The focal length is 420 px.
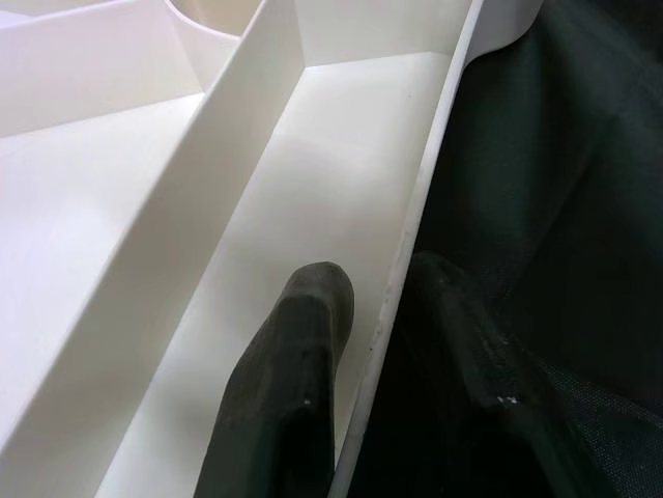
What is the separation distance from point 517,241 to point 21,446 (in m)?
0.139

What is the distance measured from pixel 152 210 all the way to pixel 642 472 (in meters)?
0.136

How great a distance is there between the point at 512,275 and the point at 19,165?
20.2cm

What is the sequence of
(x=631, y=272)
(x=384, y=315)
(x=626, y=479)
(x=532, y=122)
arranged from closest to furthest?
(x=384, y=315), (x=626, y=479), (x=631, y=272), (x=532, y=122)

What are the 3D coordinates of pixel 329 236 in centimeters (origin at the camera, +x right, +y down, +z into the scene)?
(-0.2, -0.4, 14.3)

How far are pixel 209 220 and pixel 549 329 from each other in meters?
0.110

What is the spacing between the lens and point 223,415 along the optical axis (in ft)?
0.205

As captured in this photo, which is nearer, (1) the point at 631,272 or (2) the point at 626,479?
(2) the point at 626,479

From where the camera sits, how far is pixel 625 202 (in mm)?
142

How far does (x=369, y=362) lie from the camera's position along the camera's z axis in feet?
0.241

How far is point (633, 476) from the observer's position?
9.9 cm

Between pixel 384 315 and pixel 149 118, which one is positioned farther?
pixel 149 118

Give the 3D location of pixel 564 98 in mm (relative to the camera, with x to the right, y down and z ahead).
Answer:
(91, -59, 167)

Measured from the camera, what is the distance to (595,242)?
0.442 feet

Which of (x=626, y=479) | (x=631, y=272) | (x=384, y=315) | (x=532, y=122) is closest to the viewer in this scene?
(x=384, y=315)

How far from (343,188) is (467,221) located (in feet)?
0.147

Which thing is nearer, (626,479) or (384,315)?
(384,315)

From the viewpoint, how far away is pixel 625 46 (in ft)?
0.586

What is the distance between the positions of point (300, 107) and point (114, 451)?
13.8 centimetres

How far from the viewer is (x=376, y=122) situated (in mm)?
165

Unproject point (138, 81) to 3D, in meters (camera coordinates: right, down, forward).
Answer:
(-0.084, -0.070, 0.179)

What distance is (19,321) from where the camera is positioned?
0.457ft

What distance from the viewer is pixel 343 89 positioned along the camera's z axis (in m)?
0.176
